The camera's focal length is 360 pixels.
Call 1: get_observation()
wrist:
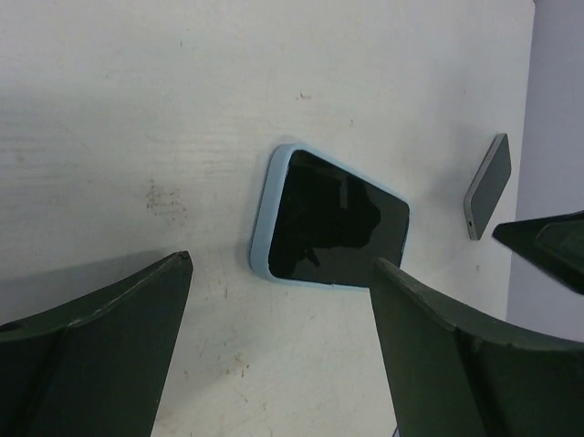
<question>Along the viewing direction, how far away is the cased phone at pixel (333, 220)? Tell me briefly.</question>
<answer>It's 218 mm away.</answer>
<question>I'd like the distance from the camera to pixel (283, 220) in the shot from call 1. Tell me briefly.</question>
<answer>About 189 mm from the camera.</answer>
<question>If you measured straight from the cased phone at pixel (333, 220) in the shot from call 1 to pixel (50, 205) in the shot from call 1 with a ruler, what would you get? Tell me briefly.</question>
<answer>About 146 mm, straight-line.</answer>
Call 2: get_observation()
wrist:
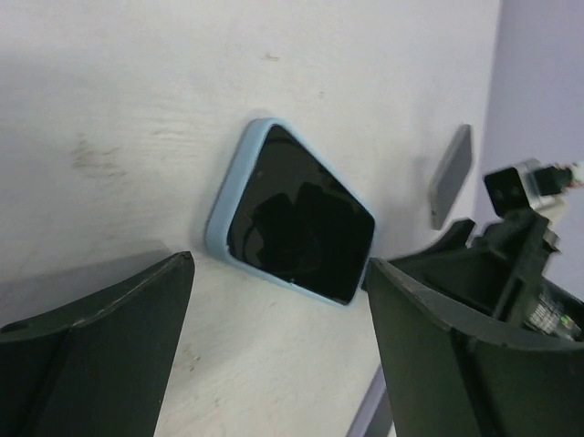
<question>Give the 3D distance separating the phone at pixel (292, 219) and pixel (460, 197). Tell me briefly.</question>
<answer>Around 418 mm.</answer>
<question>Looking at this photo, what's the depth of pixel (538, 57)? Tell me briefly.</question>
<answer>Its depth is about 566 mm.</answer>
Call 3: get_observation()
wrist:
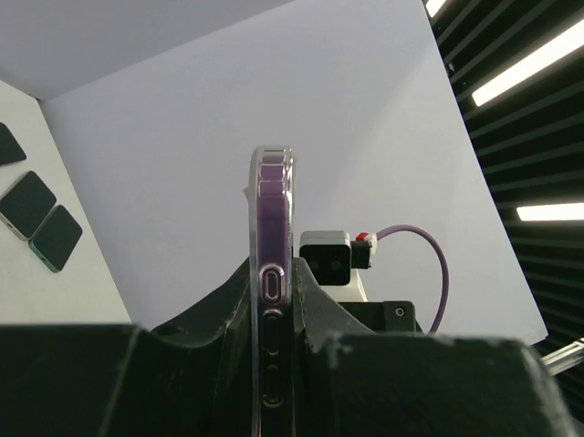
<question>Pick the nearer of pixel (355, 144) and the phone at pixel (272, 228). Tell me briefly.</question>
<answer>Looks like the phone at pixel (272, 228).</answer>
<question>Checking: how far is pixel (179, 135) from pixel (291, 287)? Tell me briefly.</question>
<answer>It's about 813 mm.</answer>
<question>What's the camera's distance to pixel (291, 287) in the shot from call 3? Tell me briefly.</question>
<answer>105 mm from the camera.</answer>
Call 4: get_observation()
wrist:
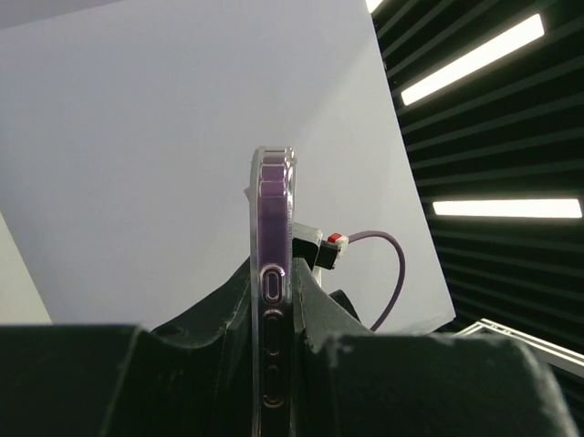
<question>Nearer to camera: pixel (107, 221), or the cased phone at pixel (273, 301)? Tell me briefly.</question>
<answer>Closer: the cased phone at pixel (273, 301)</answer>
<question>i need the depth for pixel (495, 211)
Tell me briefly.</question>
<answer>2483 mm from the camera.</answer>
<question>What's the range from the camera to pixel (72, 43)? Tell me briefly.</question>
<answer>Roughly 739 mm.</answer>
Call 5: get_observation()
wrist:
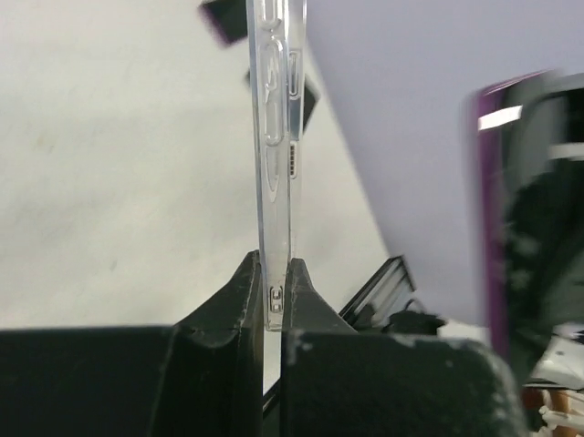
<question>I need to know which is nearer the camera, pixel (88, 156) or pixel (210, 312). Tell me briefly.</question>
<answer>Pixel (210, 312) is in front.</answer>
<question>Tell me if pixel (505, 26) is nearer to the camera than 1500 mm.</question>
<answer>yep</answer>
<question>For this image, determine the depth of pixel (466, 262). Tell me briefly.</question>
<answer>That's 777 mm.</answer>
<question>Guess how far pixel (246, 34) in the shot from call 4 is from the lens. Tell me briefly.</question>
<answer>Close to 840 mm.</answer>
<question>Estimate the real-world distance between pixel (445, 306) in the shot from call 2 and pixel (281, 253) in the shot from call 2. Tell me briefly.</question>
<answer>Approximately 108 mm.</answer>
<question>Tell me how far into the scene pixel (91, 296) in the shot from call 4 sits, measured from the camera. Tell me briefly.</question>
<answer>Around 762 mm.</answer>
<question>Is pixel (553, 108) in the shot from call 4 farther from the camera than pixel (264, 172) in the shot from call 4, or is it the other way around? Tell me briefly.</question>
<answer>Pixel (553, 108) in the shot from call 4 is more distant.</answer>
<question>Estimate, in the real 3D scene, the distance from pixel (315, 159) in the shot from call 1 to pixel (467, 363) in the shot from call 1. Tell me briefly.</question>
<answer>approx 149 mm</answer>
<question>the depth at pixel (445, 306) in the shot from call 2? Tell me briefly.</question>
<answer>Its depth is about 92 mm.</answer>
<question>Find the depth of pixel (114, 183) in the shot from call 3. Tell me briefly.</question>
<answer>825 mm from the camera.</answer>
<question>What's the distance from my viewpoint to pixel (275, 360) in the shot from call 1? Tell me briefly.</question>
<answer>Estimated at 211 mm.</answer>
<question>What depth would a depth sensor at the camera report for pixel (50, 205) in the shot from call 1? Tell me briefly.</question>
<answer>Approximately 122 mm.</answer>
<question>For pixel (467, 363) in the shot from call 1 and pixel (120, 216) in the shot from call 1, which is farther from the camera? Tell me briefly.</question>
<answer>The more distant is pixel (120, 216) in the shot from call 1.</answer>
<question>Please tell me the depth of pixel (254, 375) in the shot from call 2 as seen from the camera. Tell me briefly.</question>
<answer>206 mm from the camera.</answer>
